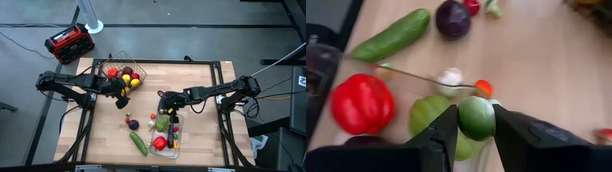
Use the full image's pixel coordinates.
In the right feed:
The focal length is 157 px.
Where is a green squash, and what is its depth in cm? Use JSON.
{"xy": [427, 112], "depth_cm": 19.9}
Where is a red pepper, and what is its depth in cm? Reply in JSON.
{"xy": [362, 103], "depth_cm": 20.6}
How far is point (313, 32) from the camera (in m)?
0.341
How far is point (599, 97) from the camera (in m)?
0.240
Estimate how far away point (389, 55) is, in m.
0.291
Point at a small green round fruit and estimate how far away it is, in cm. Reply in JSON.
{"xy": [476, 117], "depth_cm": 9.0}
